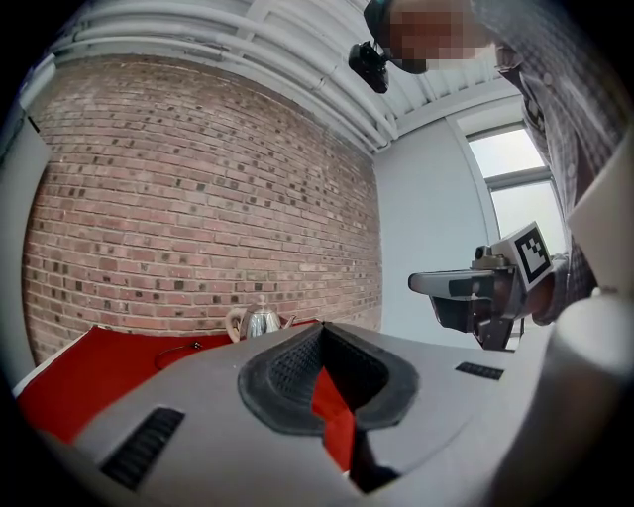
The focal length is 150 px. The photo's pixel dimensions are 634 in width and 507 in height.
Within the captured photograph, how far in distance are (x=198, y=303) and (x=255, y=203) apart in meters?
0.564

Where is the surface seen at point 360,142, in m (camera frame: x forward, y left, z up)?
(1.509, -0.484, 1.289)

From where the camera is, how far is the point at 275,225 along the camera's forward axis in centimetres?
82.1

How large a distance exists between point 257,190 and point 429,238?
1457 millimetres

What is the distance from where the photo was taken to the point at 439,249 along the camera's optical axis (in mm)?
1135

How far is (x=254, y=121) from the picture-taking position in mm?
751

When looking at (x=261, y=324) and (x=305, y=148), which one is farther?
(x=305, y=148)

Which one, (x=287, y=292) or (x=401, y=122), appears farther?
(x=401, y=122)

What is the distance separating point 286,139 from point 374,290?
1522 millimetres

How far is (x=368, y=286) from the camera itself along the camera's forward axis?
135.1cm

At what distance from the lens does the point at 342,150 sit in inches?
51.87

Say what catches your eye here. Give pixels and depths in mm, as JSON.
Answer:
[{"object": "kettle", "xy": [261, 322], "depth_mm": 429}]

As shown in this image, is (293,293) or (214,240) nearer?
(214,240)

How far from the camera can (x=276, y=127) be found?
86.2 cm

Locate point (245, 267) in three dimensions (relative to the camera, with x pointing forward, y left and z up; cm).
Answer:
(69.3, 36.3, -8.2)

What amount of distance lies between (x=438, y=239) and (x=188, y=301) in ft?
5.885

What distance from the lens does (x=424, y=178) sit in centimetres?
125.2

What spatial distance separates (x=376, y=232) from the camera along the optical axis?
1.546 m
